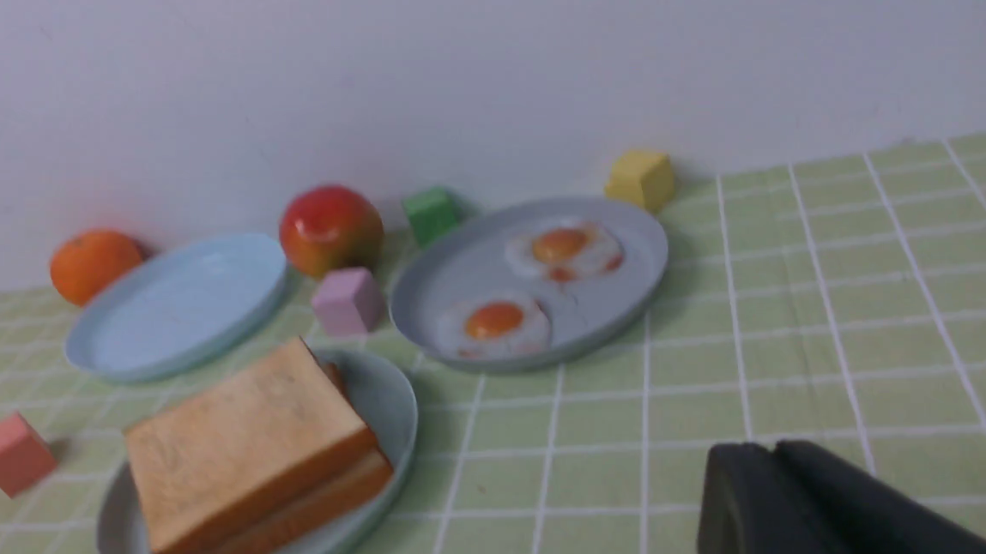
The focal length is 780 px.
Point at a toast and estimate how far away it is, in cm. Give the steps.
Position in the image: (255, 440)
Edge pixels: (141, 504), (342, 395)
Span in pixels = √((342 − 141)² + (504 − 395)²) = 229 px
Physical span ≈ 11.4 cm
Distance = focal length × physical span / span in pixels = 780 × 11.4 / 229 = 38.8 cm
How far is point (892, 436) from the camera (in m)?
0.348
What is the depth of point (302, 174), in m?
0.654
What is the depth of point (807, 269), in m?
0.457
